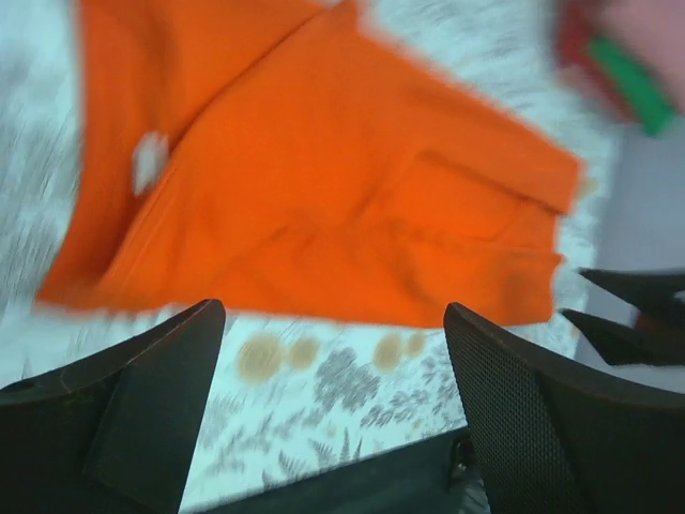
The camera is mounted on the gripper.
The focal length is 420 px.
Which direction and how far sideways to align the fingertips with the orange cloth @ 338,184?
Right: 0.004 m.
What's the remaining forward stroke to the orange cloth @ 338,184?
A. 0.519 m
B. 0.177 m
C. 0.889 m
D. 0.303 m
B
